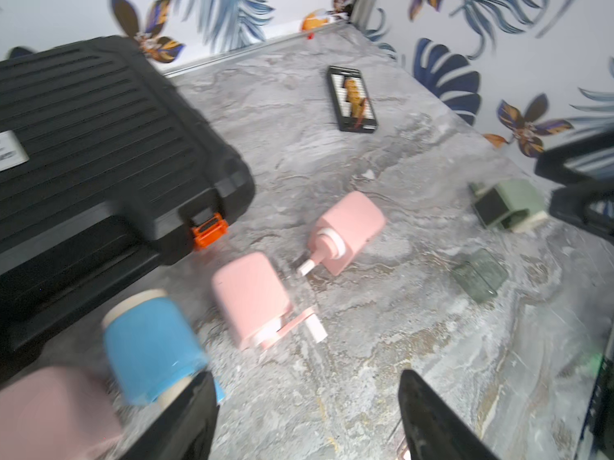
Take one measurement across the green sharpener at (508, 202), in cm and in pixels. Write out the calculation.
Real size ≈ 8.4 cm
Opposite edges: (505, 180), (513, 232)
Size in the image = √((513 - 505)² + (232 - 180)²) = 53 px
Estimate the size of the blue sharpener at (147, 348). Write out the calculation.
Real size ≈ 6.2 cm
Opposite edges: (124, 312), (172, 385)
Size in the image = √((172 - 124)² + (385 - 312)²) = 87 px
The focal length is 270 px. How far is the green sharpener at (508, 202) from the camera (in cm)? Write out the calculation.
Depth = focal length · real size / size in the image = 270 · 8.4 / 53 = 42.8 cm
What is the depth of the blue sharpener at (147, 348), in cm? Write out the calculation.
Depth = focal length · real size / size in the image = 270 · 6.2 / 87 = 19.2 cm
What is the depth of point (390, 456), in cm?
27.4
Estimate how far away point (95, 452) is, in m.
0.181
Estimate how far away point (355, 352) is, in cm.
31.1
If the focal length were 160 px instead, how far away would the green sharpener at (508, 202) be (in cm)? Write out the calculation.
Depth = focal length · real size / size in the image = 160 · 8.4 / 53 = 25.4 cm
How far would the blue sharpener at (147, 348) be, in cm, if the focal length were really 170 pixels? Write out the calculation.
Depth = focal length · real size / size in the image = 170 · 6.2 / 87 = 12.1 cm
